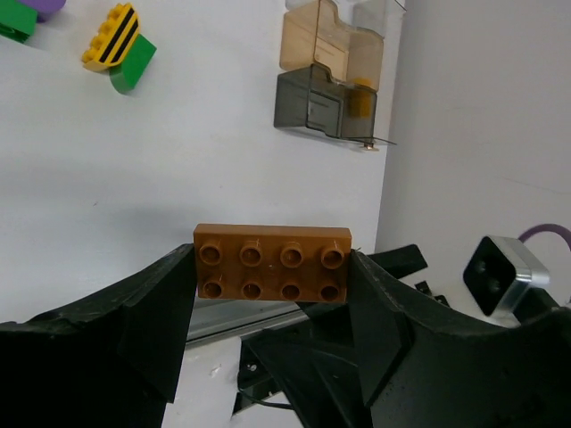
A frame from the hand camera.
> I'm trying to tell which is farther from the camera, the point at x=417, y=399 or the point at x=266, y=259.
The point at x=266, y=259.
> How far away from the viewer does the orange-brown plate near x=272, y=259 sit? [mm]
Approximately 139 mm.
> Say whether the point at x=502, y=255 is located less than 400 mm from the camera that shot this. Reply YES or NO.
YES.
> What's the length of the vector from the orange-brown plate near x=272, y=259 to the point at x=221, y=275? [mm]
Approximately 22 mm.
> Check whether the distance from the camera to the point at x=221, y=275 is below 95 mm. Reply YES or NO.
NO.
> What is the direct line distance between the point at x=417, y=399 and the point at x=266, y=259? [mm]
Approximately 80 mm.
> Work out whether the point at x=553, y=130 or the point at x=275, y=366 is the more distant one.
The point at x=553, y=130.
